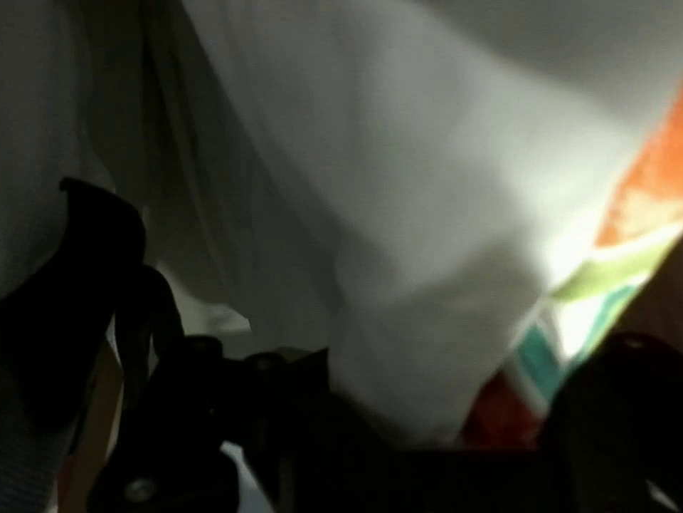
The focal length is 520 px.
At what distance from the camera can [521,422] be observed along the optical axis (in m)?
0.095

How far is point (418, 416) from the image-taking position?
9.7 cm

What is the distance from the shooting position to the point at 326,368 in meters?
0.115

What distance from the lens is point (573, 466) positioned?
0.080 meters

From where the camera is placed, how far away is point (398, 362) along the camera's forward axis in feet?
0.332
